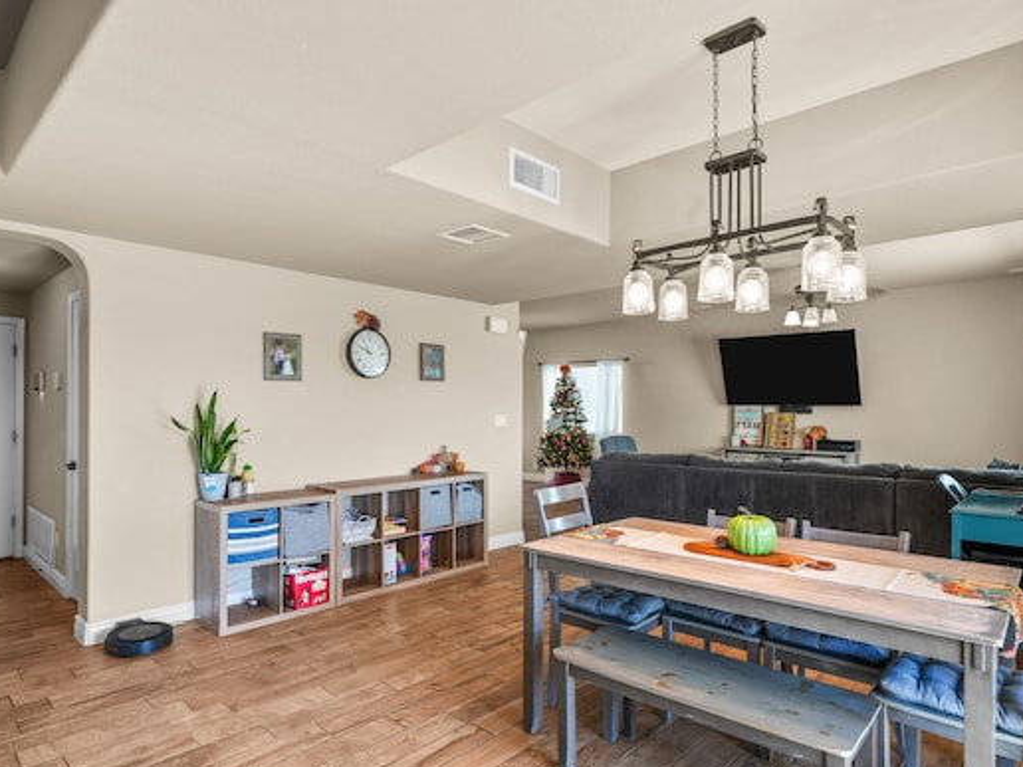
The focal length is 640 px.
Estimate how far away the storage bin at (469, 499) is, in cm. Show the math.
Opposite edges: (469, 481), (469, 523)
Real span ≈ 32.8 cm
Span in pixels = 523 - 481 = 42 px
Distance from the camera = focal length · real span / span in pixels = 640 · 32.8 / 42 = 499.8 cm
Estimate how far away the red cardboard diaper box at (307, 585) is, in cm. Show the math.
Opposite edges: (284, 588), (330, 588)
Real span ≈ 28.2 cm
Span in pixels = 330 - 284 = 46 px
Distance from the camera = focal length · real span / span in pixels = 640 · 28.2 / 46 = 392.3 cm
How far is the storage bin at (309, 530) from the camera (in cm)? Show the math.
Opposite edges: (306, 504), (306, 557)
Real span ≈ 33.4 cm
Span in pixels = 557 - 504 = 53 px
Distance from the camera = focal length · real span / span in pixels = 640 · 33.4 / 53 = 403.3 cm
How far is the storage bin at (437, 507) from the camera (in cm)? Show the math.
Opposite edges: (436, 485), (436, 529)
Real span ≈ 32.2 cm
Span in pixels = 529 - 485 = 44 px
Distance from the camera = focal length · real span / span in pixels = 640 · 32.2 / 44 = 468.4 cm
